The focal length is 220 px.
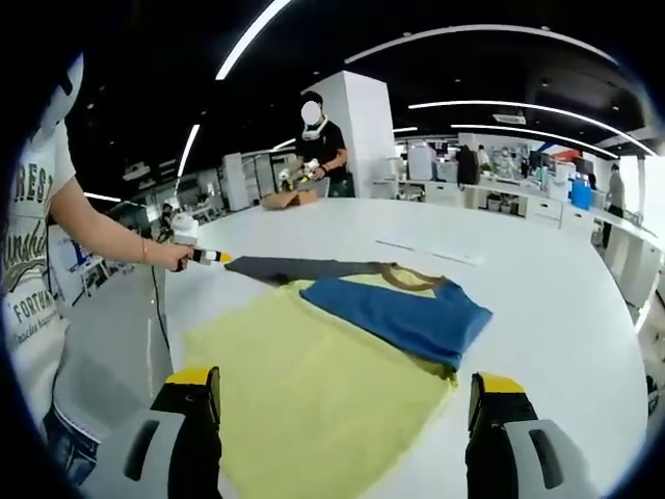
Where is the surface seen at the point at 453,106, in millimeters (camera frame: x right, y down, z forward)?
(2782, -4098, 3837)

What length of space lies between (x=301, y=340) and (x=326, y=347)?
4.1 cm

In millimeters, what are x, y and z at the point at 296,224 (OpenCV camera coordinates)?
(-199, -202, 934)

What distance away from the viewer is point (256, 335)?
1.030ft

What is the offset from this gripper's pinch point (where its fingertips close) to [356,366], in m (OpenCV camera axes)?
(0.006, 0.060, 0.118)

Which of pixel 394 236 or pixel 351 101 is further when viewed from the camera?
pixel 351 101

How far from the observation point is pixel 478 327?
258mm

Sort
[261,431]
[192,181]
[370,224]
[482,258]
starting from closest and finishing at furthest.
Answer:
1. [261,431]
2. [482,258]
3. [370,224]
4. [192,181]

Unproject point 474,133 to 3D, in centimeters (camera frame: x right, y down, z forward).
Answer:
(376.5, -390.1, 453.8)

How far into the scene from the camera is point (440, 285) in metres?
0.37

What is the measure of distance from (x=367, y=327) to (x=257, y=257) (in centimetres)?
45.2

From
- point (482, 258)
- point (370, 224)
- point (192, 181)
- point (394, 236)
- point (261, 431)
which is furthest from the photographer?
point (192, 181)

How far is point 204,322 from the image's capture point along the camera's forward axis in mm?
352

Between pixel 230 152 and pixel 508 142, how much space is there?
7281 millimetres

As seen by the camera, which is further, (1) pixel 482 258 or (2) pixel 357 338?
(1) pixel 482 258

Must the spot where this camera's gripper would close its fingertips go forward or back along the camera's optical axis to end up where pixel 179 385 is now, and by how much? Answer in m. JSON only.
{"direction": "back", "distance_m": 0.057}

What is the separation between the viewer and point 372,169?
2.81 m

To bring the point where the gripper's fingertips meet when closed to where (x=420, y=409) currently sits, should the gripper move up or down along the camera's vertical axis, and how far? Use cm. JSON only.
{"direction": "down", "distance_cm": 8.4}

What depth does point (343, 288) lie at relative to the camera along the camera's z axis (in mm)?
400

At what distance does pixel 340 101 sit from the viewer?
7.524ft

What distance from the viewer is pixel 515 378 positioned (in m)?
0.17

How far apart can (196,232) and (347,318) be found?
1.355ft

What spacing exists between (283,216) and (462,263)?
95.4cm

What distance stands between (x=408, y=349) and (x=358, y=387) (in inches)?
3.10

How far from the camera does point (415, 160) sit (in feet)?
7.15

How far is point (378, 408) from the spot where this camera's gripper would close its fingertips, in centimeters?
10.9

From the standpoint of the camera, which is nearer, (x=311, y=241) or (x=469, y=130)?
(x=311, y=241)
